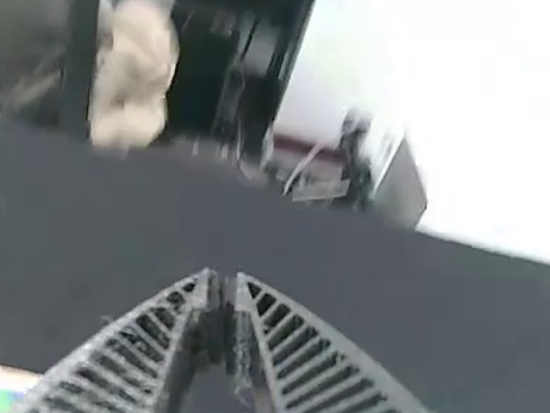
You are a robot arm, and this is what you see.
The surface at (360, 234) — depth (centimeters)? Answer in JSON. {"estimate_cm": 56.6}
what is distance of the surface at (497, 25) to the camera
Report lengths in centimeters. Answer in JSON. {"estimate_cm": 134.9}
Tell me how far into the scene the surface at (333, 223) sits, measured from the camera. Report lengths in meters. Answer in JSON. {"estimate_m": 0.567}
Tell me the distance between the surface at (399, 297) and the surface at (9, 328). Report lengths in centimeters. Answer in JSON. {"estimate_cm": 29.4}
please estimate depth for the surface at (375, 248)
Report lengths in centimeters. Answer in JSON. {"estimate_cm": 55.8}
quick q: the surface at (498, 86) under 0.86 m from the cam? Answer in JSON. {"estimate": false}
